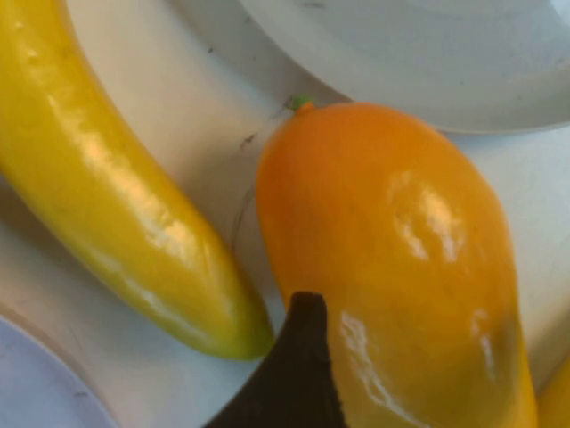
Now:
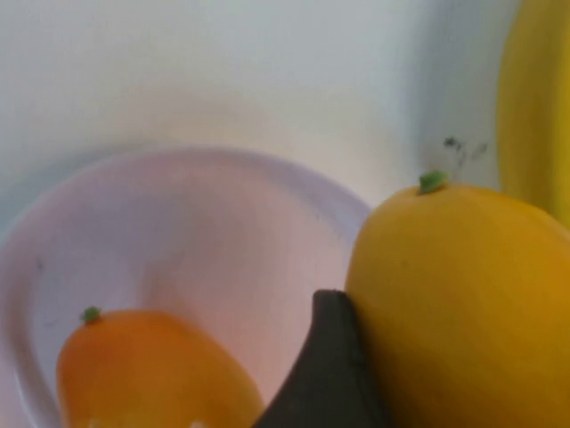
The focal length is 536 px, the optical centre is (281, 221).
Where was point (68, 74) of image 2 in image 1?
out of view
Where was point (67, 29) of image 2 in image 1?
out of view
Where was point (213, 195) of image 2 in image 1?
out of view
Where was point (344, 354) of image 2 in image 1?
on the gripper
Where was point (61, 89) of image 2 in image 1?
out of view
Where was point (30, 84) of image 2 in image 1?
out of view
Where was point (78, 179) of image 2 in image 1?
out of view
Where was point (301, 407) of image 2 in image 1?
on the gripper
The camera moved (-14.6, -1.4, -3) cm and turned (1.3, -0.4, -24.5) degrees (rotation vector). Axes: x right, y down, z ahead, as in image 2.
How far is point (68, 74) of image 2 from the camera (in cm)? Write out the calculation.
Match in image 1: out of view, so can't triangulate
Estimated depth ≈ 21.3 cm
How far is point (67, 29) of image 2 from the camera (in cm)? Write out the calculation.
Match in image 1: out of view, so can't triangulate
Estimated depth ≈ 21.1 cm
